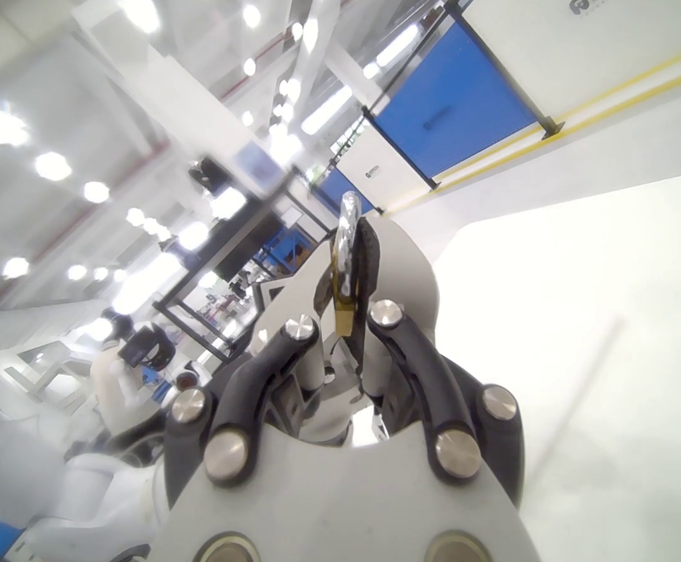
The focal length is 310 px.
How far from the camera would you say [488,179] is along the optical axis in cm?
243.3

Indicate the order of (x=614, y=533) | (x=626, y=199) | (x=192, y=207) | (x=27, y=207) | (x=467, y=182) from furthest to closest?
1. (x=192, y=207)
2. (x=27, y=207)
3. (x=467, y=182)
4. (x=626, y=199)
5. (x=614, y=533)

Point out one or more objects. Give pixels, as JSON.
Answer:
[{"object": "silver shackle", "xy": [348, 231]}]

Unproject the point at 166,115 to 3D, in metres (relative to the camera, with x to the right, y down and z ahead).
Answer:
(-1.920, -1.813, 3.240)

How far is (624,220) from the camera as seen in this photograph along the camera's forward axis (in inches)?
14.51

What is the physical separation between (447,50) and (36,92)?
402.8 centimetres

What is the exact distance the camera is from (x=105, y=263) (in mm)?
5882

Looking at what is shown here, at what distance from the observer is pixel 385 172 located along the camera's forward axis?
3608 mm

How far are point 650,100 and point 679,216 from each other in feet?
6.003

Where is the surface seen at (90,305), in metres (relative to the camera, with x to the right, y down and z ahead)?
(-4.706, 0.479, 5.896)

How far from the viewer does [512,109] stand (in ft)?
6.954

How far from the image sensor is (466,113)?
2361mm

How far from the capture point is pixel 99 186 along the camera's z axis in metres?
4.614

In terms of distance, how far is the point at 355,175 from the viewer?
405.6 centimetres

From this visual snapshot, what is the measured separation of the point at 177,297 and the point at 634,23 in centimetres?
260.5

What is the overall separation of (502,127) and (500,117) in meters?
0.095

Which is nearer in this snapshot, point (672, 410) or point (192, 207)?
point (672, 410)

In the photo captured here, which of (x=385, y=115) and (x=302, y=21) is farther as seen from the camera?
(x=302, y=21)
